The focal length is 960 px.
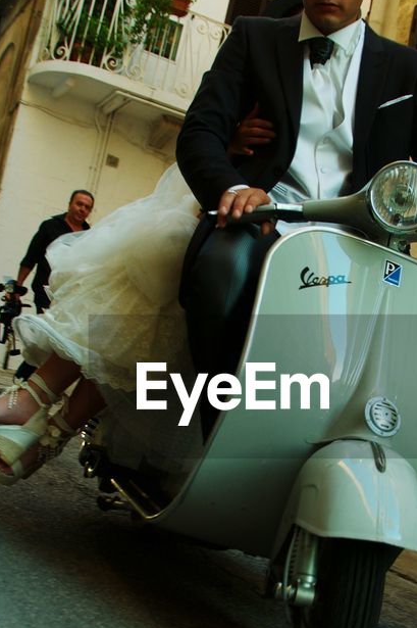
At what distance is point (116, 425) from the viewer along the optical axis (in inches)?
119

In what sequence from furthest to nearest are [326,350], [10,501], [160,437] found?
[10,501], [160,437], [326,350]

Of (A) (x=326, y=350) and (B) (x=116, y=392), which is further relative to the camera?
(B) (x=116, y=392)

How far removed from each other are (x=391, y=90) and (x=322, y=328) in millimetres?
940

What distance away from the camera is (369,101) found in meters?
2.82

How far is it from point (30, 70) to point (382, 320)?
13046 millimetres

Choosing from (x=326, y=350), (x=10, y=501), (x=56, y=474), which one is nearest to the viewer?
(x=326, y=350)

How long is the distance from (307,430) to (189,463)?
14.3 inches

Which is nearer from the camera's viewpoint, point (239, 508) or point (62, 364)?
point (239, 508)

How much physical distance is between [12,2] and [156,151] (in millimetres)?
5068

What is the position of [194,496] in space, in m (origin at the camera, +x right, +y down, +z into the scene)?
(-0.04, 0.45, 2.33)

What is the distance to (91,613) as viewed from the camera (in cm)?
242

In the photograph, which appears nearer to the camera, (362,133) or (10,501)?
(362,133)

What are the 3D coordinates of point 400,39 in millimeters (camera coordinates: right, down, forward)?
(1840, -2617, 9371)

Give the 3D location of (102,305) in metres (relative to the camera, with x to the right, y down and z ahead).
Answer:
(-0.32, -0.02, 2.87)

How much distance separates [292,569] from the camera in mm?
2079

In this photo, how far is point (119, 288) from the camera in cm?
289

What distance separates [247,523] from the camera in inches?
93.2

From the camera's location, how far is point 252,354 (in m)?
2.27

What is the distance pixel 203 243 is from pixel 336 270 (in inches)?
14.5

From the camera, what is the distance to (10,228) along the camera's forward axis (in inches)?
563

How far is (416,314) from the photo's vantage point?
94.6 inches

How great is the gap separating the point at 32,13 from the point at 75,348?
14167mm
